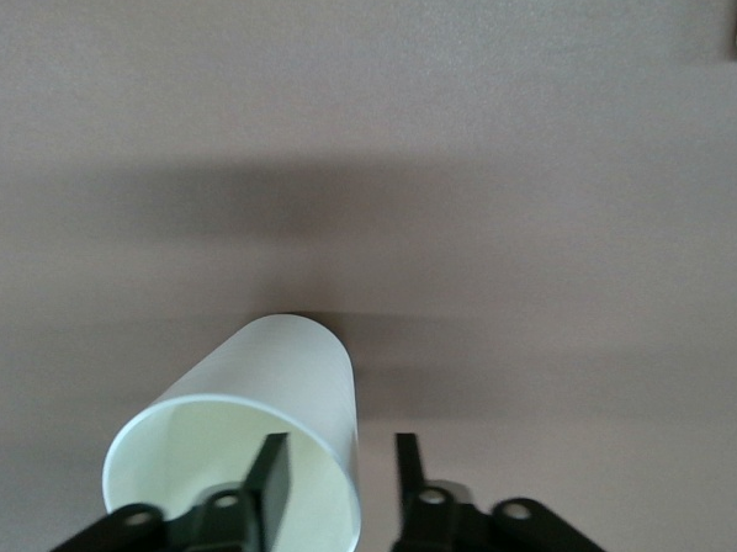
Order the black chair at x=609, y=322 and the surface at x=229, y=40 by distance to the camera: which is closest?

Not in frame.

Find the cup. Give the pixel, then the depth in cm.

x=284, y=393, 14 centimetres

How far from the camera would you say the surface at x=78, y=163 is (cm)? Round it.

18

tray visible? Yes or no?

No.

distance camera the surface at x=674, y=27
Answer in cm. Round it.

16

